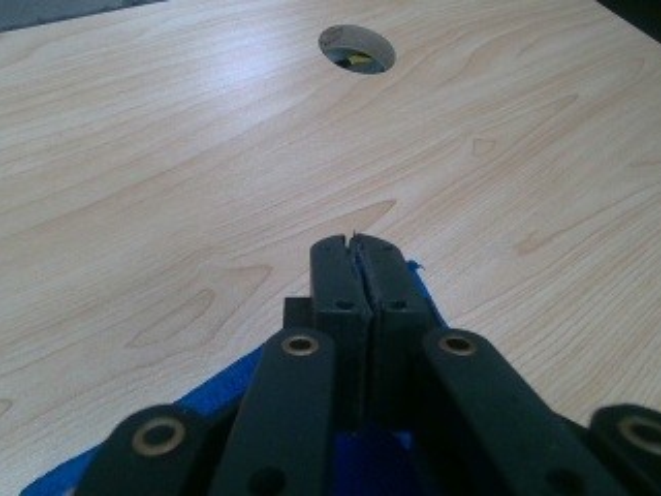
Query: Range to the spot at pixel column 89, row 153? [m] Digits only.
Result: 0.194
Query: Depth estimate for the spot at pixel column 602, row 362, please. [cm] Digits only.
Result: 19.5
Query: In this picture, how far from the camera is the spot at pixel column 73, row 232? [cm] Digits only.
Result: 17.2
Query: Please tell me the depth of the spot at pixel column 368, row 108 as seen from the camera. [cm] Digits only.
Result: 25.1
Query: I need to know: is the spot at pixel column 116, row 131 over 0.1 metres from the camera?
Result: Yes
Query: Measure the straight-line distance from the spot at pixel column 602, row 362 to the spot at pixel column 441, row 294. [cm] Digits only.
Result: 7.3
